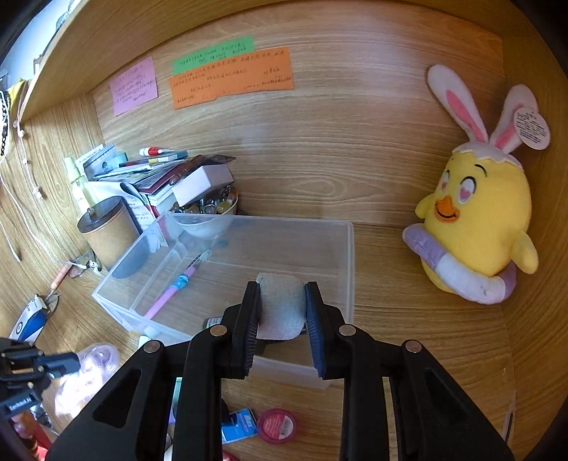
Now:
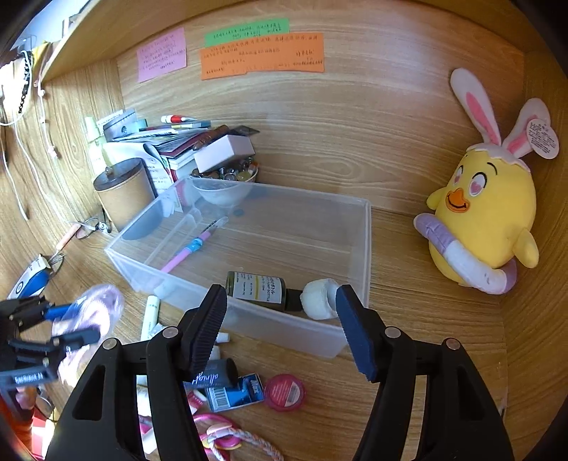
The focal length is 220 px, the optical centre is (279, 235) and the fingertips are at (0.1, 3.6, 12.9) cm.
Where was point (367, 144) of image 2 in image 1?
[347, 158]
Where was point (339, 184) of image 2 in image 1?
[323, 203]
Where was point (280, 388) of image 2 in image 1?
[272, 422]
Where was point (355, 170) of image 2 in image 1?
[337, 187]
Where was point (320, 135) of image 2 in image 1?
[298, 155]
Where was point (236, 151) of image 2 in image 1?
[212, 182]
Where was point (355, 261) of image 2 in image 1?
[342, 285]
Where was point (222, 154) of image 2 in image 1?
[199, 186]
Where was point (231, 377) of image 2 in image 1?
[223, 413]
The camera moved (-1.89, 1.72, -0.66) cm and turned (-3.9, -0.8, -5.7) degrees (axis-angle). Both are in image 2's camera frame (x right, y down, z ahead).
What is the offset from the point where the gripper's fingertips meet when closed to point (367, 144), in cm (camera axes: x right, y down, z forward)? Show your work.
Same point in image 1: (347, 158)
Lens distortion: too large to triangulate
Depth by eye ≈ 28.5 cm
Right of the camera ≈ 12.9 cm
Down from the camera ≈ -13.4 cm
Offset = (right, down, depth) - fingertips = (12.9, -13.4, 28.5) - (0.1, 3.6, 12.9) = (12.8, -17.0, 15.6) cm
Is that point where the fingertips would close? no
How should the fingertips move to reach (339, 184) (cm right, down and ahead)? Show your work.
Same point in image 1: (323, 203)
Lens distortion: small
With the camera's turn undone = (323, 203) rotated by (3.9, 0.8, 5.7) degrees = (330, 192)
Disparity in x = 330 - 339 = -9 px, too small to triangulate
Depth by eye ≈ 34.4 cm
Right of the camera ≈ 9.8 cm
Down from the camera ≈ -8.3 cm
Offset = (right, down, depth) - fingertips = (9.8, -8.3, 34.4) - (0.1, 3.6, 12.9) = (9.7, -11.9, 21.5) cm
Is that point where the fingertips would close? no
